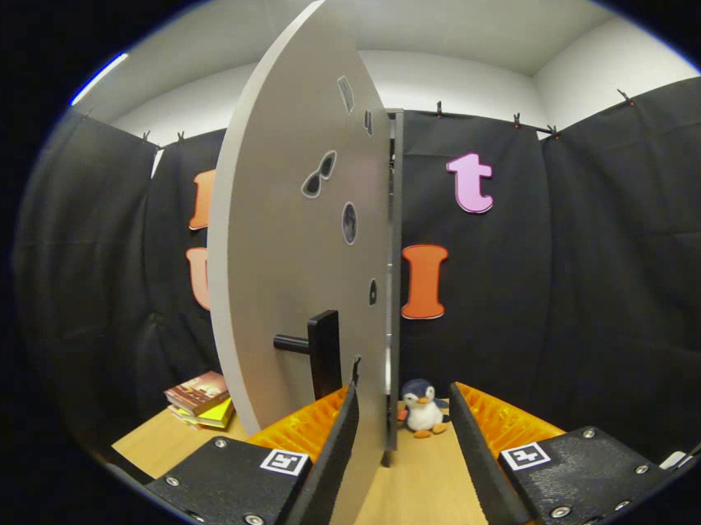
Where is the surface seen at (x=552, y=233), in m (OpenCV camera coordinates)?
(0.722, -0.135, 0.773)

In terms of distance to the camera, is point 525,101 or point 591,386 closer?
point 591,386

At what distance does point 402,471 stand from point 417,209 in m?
0.86

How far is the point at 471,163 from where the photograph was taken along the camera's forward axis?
78.4 cm

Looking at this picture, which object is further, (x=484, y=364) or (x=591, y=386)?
(x=484, y=364)

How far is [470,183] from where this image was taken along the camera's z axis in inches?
30.93

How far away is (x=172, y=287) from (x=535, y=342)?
1.46 meters

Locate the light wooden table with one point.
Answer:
[411,488]

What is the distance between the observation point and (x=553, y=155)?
0.73 m

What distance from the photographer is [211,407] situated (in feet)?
2.05

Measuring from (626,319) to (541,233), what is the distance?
0.46 metres

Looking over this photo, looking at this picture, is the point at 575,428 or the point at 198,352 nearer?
the point at 575,428

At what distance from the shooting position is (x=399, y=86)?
973 mm

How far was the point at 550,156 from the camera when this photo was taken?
747 mm

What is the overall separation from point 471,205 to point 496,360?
62.3cm

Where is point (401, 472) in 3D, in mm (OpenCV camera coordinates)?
(89, 592, 453)

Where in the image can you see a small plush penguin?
(424, 409)

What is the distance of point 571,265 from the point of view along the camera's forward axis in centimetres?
67.8

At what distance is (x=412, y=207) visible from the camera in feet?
2.65
